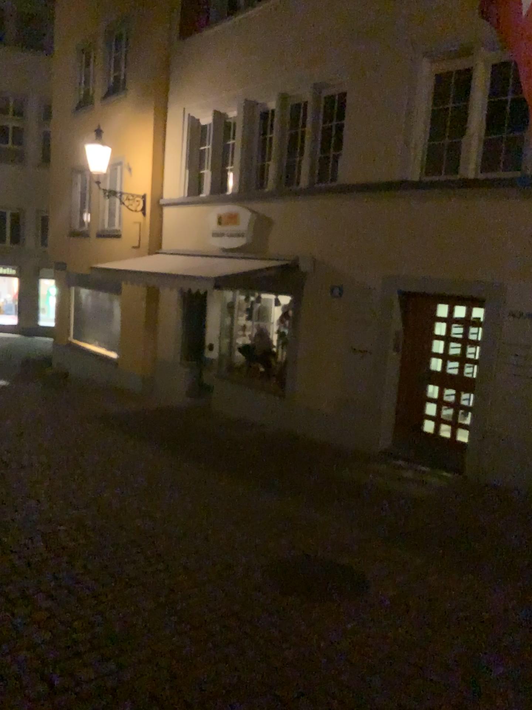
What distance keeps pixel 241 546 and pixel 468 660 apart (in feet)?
5.86

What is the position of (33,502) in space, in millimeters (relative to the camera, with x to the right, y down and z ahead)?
(-1942, 1296, 4988)

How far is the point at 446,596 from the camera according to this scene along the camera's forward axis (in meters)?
3.83

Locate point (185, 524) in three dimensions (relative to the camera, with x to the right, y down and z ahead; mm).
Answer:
(-633, 1412, 4754)

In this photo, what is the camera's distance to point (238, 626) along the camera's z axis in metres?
3.25

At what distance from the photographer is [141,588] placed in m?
3.61

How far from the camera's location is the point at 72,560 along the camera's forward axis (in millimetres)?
3922

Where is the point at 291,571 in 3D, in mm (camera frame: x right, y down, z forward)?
(176, 1515, 4027)

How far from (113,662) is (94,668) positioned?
93mm

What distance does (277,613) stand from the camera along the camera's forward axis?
3438 millimetres

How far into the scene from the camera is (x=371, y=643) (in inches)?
126

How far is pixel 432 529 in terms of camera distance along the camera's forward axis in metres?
5.00

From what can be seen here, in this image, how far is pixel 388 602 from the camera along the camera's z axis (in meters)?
3.69

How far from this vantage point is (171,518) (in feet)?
15.9
